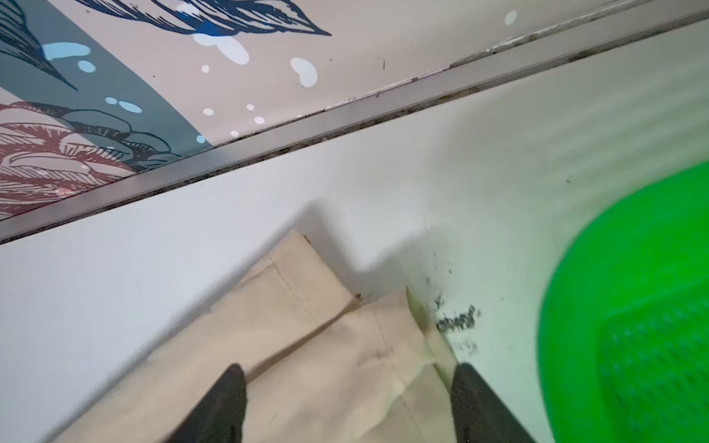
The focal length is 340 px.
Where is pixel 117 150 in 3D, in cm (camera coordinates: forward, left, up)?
(30.3, 21.9, 6.2)

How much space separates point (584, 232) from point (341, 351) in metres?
0.163

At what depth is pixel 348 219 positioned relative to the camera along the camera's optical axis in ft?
0.800

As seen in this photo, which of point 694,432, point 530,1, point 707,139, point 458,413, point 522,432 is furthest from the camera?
point 530,1

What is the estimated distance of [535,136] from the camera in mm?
225

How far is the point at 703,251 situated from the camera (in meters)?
0.186

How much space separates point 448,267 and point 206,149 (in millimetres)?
244

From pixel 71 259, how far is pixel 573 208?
39.7 cm

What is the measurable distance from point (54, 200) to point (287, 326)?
0.306 meters

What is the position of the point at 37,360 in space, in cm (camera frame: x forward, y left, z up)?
(28.1, 25.8, -10.4)

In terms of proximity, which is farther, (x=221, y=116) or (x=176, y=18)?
(x=221, y=116)

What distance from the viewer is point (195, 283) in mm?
262

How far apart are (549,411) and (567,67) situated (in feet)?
0.671

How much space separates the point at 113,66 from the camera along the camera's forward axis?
228 mm

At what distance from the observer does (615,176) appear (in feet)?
0.681

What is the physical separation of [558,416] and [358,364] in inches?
4.28

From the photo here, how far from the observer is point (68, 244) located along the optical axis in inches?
11.94

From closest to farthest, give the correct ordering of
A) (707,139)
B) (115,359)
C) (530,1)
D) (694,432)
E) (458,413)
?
(458,413)
(694,432)
(707,139)
(530,1)
(115,359)

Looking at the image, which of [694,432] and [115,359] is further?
[115,359]

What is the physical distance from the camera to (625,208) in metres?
0.201

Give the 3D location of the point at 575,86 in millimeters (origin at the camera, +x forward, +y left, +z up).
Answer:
(226, -152, 87)

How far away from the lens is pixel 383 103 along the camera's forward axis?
0.274 m
